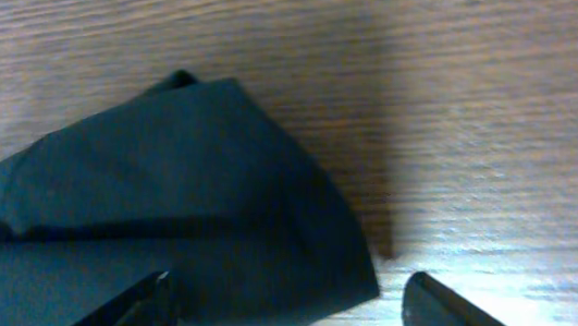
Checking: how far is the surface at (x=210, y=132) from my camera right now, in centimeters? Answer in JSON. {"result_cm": 9.7}
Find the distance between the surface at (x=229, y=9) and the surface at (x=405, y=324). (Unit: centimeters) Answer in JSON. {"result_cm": 10.4}
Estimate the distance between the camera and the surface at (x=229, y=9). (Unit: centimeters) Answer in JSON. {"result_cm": 10.6}
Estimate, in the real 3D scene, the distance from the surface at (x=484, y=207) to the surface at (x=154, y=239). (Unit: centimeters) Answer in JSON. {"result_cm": 9.6}
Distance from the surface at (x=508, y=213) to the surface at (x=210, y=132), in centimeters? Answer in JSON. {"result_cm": 8.8}
